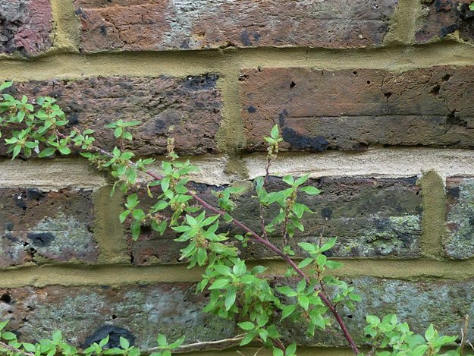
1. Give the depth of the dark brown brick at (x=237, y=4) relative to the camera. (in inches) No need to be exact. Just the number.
23
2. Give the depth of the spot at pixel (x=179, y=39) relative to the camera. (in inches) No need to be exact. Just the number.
23
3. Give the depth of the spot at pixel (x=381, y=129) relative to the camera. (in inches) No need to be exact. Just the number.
23
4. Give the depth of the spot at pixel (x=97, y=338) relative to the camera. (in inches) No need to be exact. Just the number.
24
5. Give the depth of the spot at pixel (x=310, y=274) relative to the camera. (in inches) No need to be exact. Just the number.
23
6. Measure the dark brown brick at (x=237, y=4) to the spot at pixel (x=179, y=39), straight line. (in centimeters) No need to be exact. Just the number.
5
